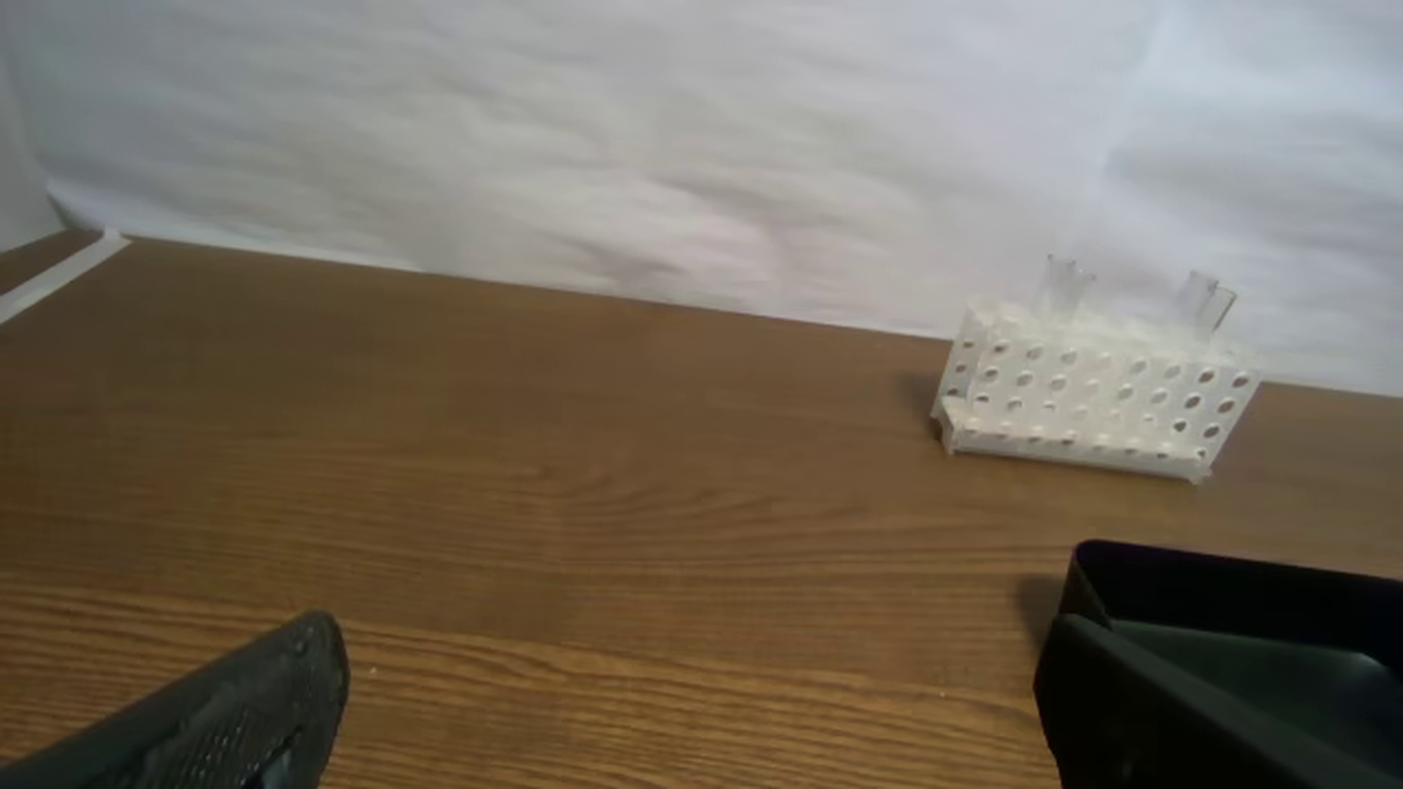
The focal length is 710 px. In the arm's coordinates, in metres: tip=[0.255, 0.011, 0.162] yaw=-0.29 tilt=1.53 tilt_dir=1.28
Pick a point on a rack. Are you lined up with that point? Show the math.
Rack: at (1097, 393)
Going straight down, the gripper lands: below the picture
Error right in the picture ≈ 0.251 m
Error up in the picture ≈ 0.341 m
Picture right, in the arm's axes = (cos(yaw), sin(yaw)) = (cos(-0.29), sin(-0.29)) = (0.958, -0.286)
Picture up, in the arm's axes = (-sin(yaw), cos(yaw)) = (0.286, 0.958)
Move = error right × picture right + error up × picture up = 0.251 × (0.958, -0.286) + 0.341 × (0.286, 0.958) = (0.338, 0.255) m
Target = tip + move = (0.255, 0.011) + (0.338, 0.255) = (0.593, 0.266) m
Distance to move = √(0.338² + 0.255²) = 0.423 m
Lined up (within 0.02 m)? 0.423 ≥ 0.02, so no
